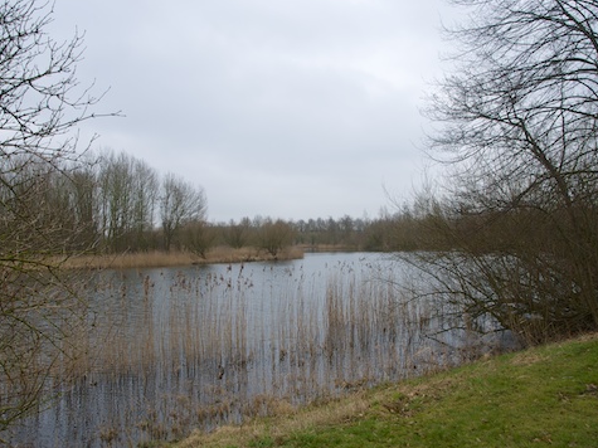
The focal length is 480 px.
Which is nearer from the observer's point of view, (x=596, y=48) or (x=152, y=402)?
(x=152, y=402)

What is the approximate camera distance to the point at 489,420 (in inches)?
185

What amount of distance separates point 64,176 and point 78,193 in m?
0.69

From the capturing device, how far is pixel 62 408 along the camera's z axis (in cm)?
774

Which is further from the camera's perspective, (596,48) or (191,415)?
(596,48)

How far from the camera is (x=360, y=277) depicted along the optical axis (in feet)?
55.0

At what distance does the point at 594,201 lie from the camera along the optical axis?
1015cm

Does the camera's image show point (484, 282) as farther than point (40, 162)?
Yes

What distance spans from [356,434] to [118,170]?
25.4 meters

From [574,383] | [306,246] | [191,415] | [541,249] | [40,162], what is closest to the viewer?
[40,162]

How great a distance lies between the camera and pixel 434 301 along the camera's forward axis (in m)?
12.5

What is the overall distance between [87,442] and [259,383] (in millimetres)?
3200

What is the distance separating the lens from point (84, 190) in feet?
16.4

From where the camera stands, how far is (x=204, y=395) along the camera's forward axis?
8359 mm

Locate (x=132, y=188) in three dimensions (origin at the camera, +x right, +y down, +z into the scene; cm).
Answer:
(-1195, -256, 3443)

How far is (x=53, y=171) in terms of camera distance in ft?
13.0

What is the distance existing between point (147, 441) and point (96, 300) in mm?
6253

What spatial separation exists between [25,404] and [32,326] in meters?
0.77

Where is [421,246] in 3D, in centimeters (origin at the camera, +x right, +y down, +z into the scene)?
(323, 59, 1283)

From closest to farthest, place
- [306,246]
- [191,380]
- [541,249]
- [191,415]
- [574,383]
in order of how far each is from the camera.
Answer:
[574,383] < [191,415] < [191,380] < [541,249] < [306,246]

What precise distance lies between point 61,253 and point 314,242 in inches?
2230

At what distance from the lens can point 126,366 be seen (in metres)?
9.37

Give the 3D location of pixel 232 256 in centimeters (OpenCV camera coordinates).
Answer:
(-524, 253, 3754)
